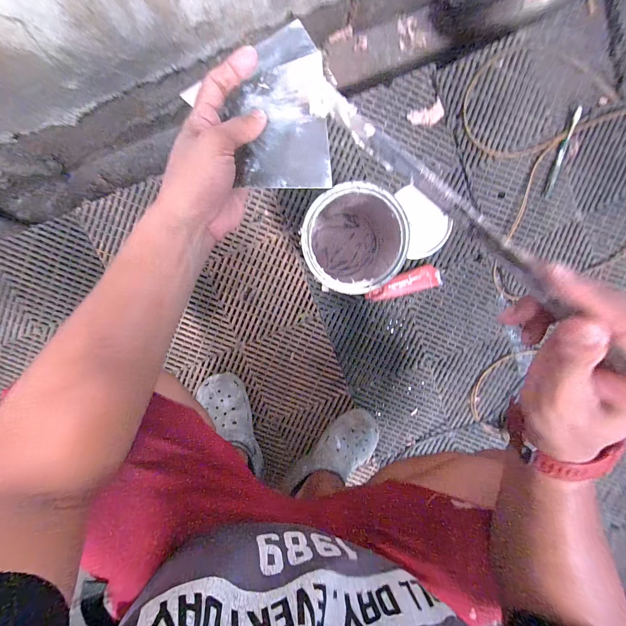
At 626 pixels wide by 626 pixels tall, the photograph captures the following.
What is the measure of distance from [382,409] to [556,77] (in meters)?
0.796

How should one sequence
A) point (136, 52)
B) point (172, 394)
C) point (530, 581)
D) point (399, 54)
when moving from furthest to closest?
point (399, 54) > point (136, 52) > point (172, 394) > point (530, 581)

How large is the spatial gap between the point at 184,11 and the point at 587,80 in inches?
30.53

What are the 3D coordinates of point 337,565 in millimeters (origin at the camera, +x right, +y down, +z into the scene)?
(23, 236, 265)

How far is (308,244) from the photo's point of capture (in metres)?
0.435

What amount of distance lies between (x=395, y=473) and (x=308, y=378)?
283 mm

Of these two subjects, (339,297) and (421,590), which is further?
(339,297)

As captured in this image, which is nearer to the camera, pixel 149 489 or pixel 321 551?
pixel 321 551

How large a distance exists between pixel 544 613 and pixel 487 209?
646mm

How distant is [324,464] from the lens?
0.625 metres

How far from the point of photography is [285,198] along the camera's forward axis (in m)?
0.613

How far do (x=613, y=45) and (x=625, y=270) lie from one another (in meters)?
0.457

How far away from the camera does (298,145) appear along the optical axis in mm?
260

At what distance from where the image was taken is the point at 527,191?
61.0cm

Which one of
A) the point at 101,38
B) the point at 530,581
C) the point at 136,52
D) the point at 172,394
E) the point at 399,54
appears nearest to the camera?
the point at 530,581

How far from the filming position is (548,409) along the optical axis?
0.188 m

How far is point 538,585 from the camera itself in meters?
0.285

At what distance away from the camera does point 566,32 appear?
560 millimetres

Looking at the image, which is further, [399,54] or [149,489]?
[399,54]

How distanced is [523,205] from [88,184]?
110.3 centimetres

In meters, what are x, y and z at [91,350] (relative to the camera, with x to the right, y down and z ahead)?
(-0.165, 0.028, 0.212)

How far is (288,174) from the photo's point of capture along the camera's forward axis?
256 millimetres

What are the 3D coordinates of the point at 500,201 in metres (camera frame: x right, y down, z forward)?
(0.411, -0.245, 0.622)
